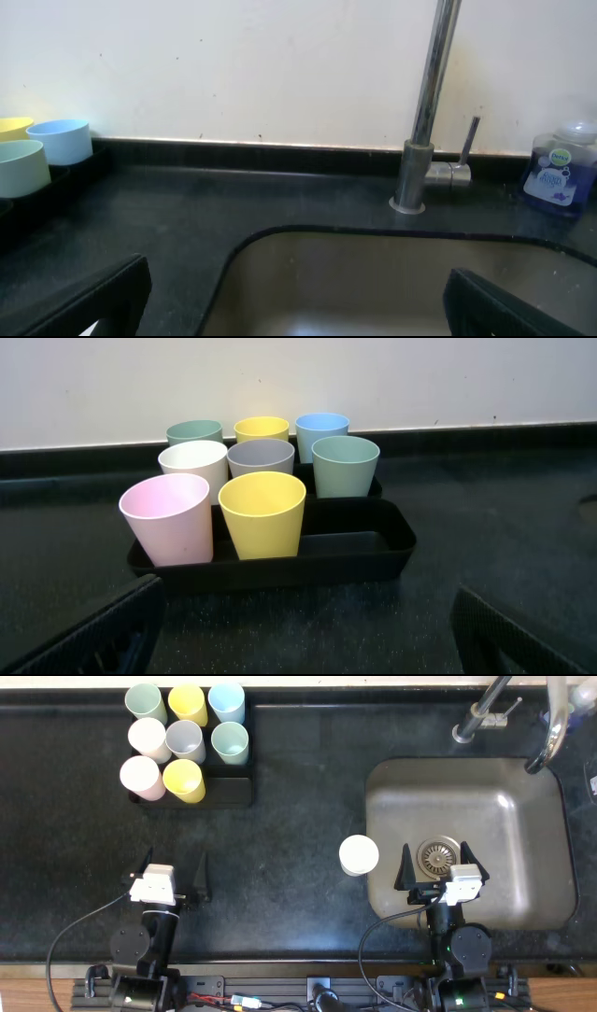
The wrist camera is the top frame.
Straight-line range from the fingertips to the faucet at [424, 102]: 34 cm.
